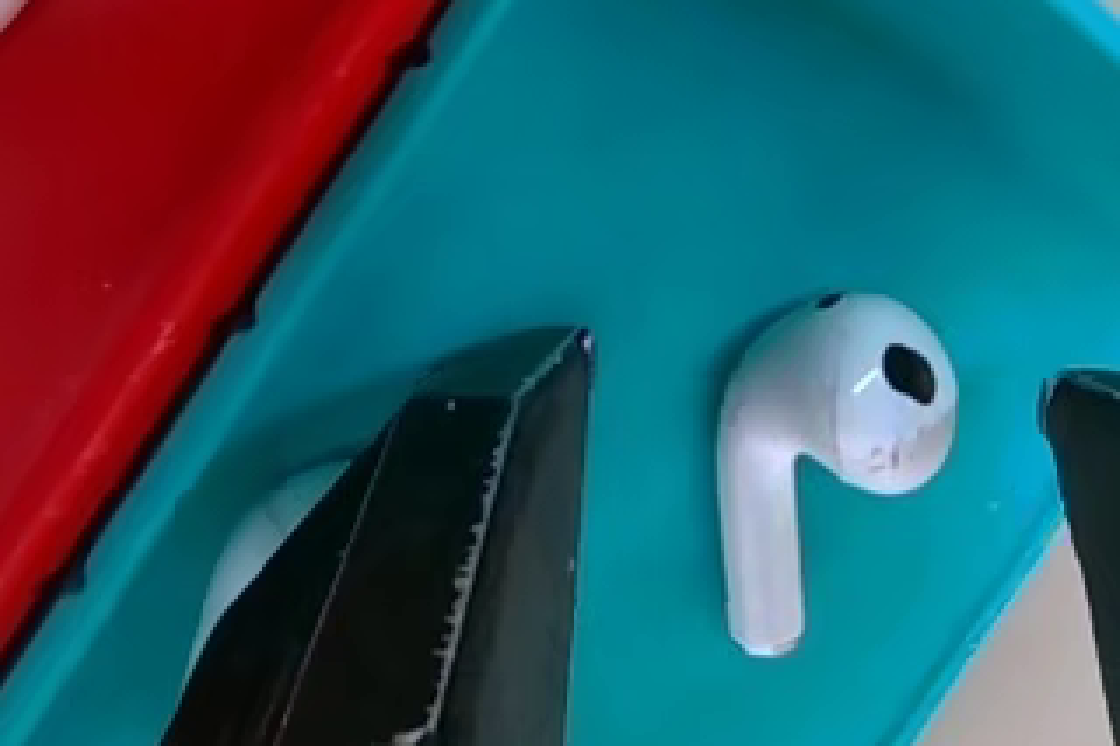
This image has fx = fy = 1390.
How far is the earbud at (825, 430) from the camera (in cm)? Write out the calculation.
Physical size: about 2.6 cm
Edges: (723, 556), (918, 318)
Size in pixels = sqrt((918 - 723)^2 + (556 - 318)^2) = 308 px
Distance from the camera = focal length * physical size / size in pixels = 1390 * 2.6 / 308 = 11.7 cm
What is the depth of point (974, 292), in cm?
12.2
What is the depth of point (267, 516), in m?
0.098
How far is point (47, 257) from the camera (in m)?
0.092
